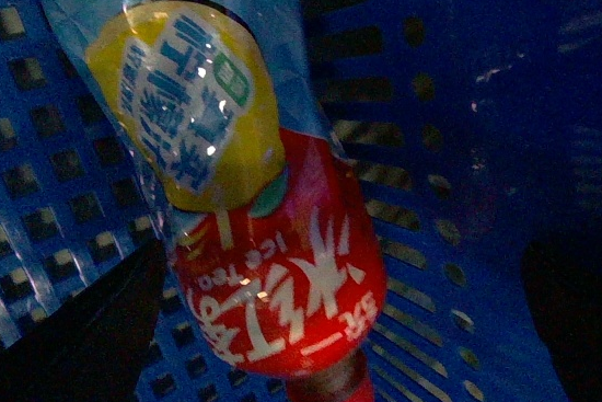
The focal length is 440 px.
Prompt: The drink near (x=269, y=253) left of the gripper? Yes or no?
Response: yes

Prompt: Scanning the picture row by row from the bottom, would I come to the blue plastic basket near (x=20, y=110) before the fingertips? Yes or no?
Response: no

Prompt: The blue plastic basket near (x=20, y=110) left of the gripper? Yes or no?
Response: yes

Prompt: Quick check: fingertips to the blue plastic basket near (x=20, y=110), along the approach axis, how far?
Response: 4.2 centimeters

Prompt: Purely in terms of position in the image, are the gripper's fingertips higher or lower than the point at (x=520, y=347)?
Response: higher

